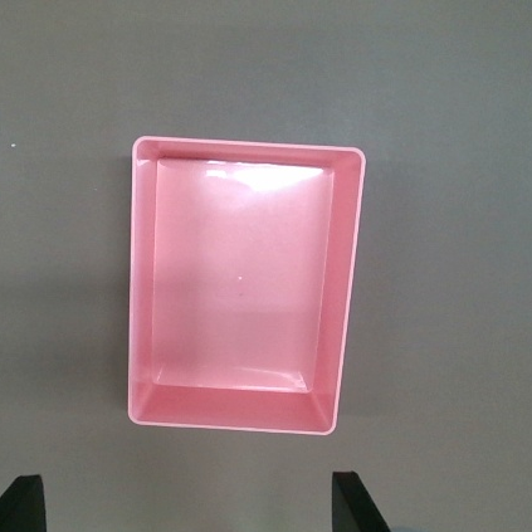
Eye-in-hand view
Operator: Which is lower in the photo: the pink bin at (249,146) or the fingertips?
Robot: the fingertips
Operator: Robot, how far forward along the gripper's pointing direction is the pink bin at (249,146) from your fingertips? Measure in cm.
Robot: 37.1 cm
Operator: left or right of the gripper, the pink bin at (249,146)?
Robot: right
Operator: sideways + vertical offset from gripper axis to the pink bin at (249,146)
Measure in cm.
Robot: right 4.5 cm, up 18.4 cm
